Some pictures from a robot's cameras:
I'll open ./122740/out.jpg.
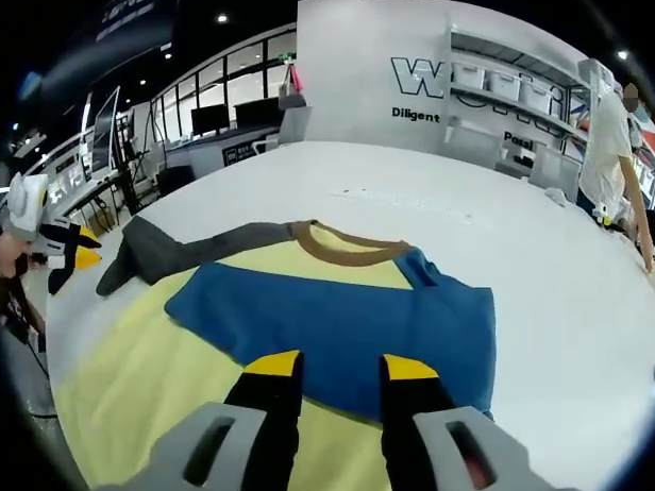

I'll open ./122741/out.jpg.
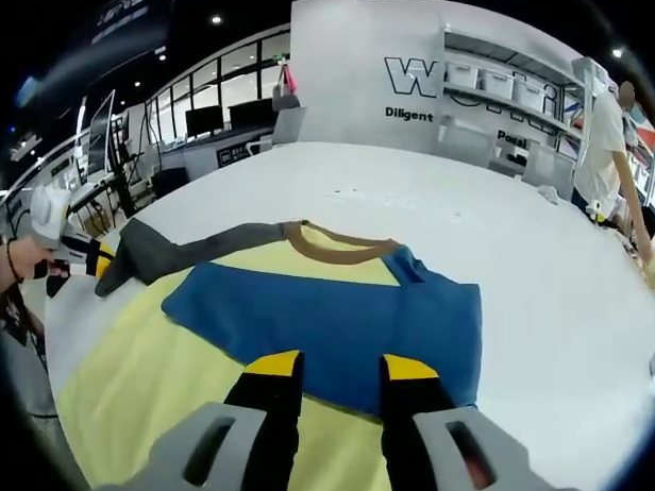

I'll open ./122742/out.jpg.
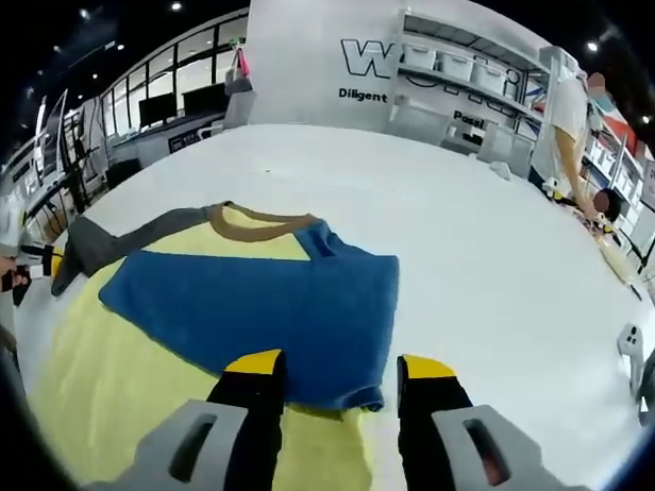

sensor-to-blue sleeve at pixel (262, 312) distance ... 164 mm.
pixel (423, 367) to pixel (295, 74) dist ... 2798 mm.
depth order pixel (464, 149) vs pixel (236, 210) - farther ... Pixel (464, 149).
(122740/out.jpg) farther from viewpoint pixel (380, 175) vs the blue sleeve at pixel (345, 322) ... Pixel (380, 175).
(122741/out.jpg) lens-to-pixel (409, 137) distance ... 2195 mm.
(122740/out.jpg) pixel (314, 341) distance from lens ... 158 mm.
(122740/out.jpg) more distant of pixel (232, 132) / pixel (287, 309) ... Pixel (232, 132).
